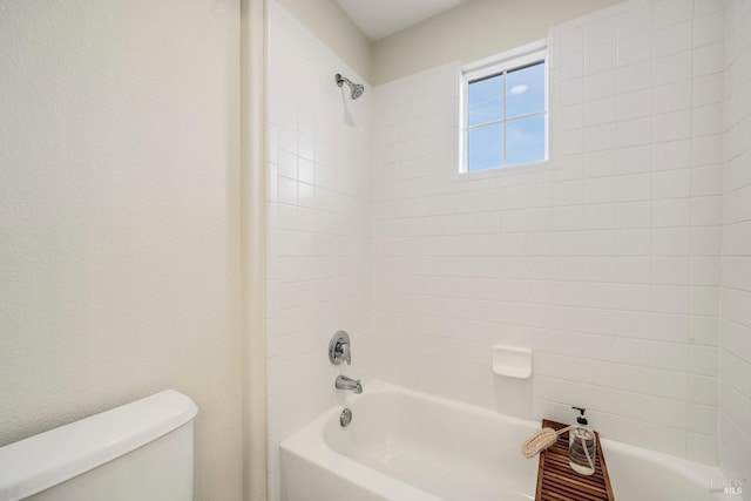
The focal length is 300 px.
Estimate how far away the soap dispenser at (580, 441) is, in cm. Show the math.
Opposite edges: (582, 407), (582, 475)
Actual size ≈ 27.7 cm
Size in the image = 475 - 407 = 68 px
Depth = focal length * actual size / size in the image = 300 * 27.7 / 68 = 122.2 cm
